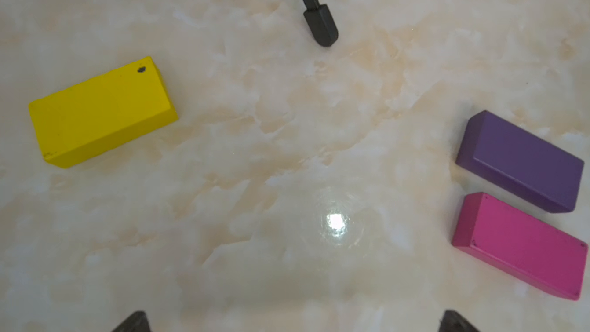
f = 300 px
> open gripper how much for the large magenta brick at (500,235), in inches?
My estimate is 1.2 inches.
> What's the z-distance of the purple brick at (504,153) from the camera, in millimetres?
That's 153 millimetres.
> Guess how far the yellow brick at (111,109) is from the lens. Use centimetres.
It's 14.2 centimetres away.
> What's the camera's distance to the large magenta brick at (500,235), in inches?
The camera is 5.7 inches from the large magenta brick at (500,235).
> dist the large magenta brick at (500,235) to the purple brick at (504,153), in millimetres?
My estimate is 40 millimetres.
